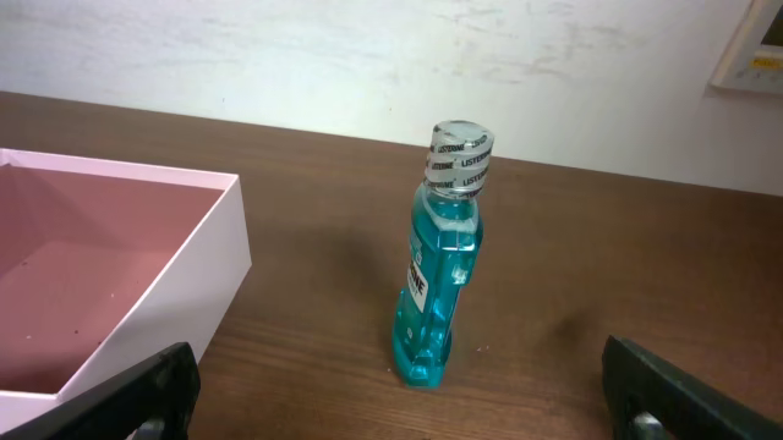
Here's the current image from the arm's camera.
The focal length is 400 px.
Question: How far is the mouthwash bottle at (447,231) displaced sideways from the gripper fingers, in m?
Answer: From here, 0.030 meters right.

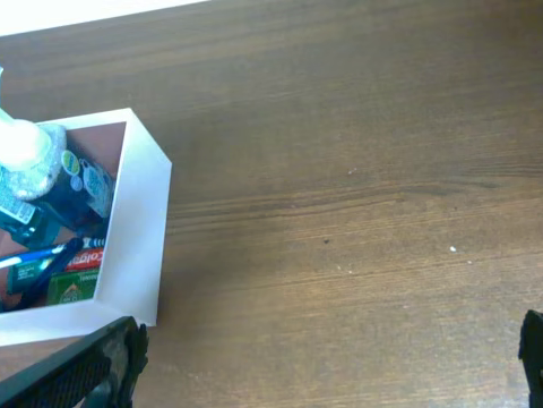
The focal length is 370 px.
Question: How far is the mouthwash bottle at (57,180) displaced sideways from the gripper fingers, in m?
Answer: From here, 0.232 meters left.

